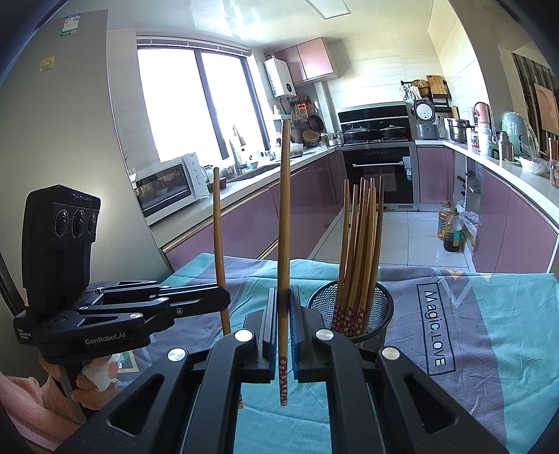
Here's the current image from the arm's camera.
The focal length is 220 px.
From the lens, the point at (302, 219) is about 1.5 m away.
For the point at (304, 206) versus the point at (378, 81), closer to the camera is the point at (304, 206).
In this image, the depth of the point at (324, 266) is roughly 0.4 m.
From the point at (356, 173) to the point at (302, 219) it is 1.1 m.
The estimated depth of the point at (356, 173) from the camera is 2.2 m.
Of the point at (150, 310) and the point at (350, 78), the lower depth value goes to the point at (150, 310).
